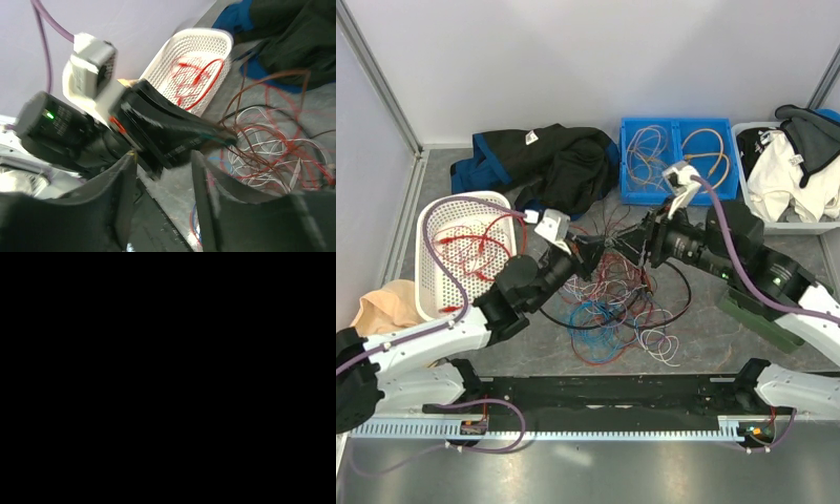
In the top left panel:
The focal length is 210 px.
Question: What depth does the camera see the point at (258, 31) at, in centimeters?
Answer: 54.4 cm

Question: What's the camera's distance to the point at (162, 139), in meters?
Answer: 0.221 m

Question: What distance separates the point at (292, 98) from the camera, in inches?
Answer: 18.7 in

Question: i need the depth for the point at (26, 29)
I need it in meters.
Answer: 0.554 m

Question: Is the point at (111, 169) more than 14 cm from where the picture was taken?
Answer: No

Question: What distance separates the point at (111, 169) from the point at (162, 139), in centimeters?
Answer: 12.0 cm

